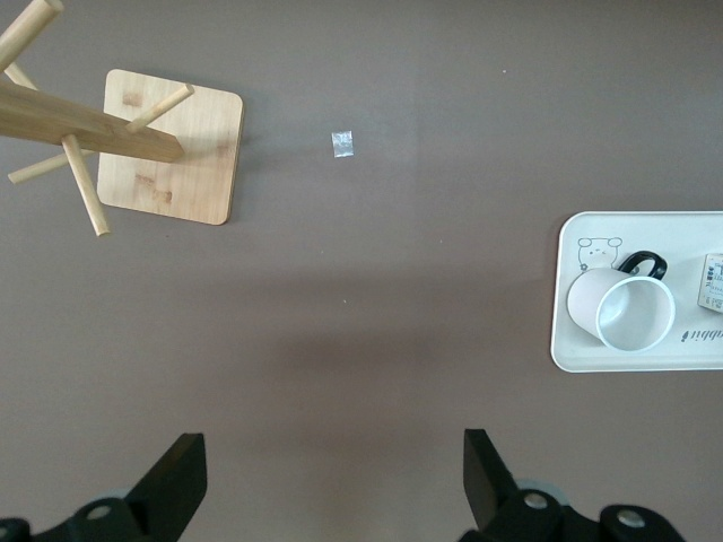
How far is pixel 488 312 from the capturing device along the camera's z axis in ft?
1.924

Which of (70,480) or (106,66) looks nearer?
(106,66)

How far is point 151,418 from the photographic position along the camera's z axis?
1.959 feet

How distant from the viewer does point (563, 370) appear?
0.604 metres

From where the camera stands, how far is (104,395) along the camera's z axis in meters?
0.589

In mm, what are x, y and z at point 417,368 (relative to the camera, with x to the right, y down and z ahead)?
(71, 127, 597)

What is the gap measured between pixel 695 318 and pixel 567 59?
39.2 cm

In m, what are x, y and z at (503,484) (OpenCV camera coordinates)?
(0.036, 0.055, 0.115)

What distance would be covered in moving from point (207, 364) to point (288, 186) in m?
0.260

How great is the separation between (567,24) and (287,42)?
1.108 ft

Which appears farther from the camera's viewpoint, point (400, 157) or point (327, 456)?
point (327, 456)

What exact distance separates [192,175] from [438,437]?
479 mm

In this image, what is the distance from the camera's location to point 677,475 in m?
0.640

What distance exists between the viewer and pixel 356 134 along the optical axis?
539 millimetres

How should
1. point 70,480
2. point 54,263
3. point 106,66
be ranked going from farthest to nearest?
point 70,480, point 54,263, point 106,66

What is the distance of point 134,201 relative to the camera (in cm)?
53.9

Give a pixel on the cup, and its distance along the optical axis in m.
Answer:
[621,309], 0.592 m

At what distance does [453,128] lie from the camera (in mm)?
542
